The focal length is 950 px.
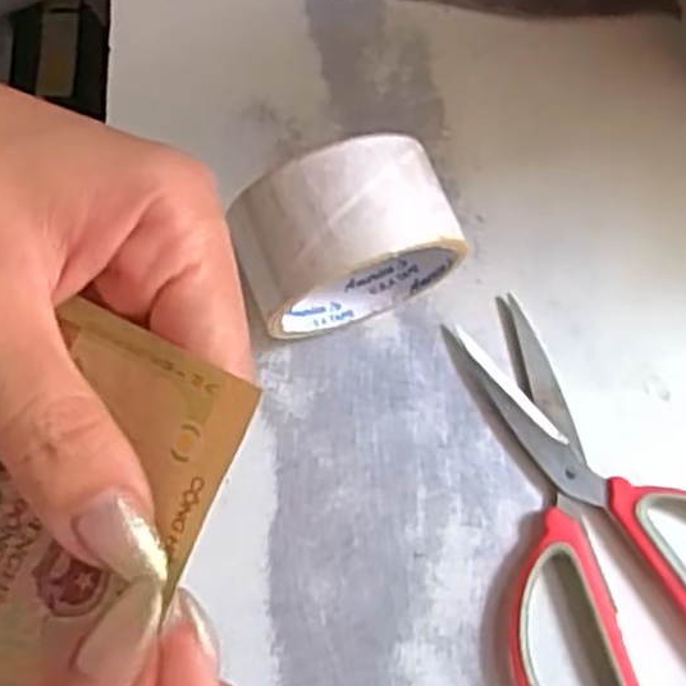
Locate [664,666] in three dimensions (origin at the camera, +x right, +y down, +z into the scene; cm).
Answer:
(13.3, 13.3, 38.5)

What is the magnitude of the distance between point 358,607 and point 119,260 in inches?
10.21

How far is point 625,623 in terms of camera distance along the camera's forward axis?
38.6cm

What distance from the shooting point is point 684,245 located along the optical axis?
421mm

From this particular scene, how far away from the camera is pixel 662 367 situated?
0.41 meters

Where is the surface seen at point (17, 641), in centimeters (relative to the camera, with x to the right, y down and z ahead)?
(-5.9, 5.5, 18.4)

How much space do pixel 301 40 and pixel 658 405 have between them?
23.5 centimetres

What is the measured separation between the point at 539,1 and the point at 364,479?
0.24 metres

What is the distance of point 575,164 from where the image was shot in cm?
43.0

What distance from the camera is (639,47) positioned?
43.4 cm

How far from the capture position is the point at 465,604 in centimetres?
40.0

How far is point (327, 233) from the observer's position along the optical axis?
1.133 feet

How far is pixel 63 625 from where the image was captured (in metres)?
0.18

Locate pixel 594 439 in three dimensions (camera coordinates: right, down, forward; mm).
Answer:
(110, 42, 407)

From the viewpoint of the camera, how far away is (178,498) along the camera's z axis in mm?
178
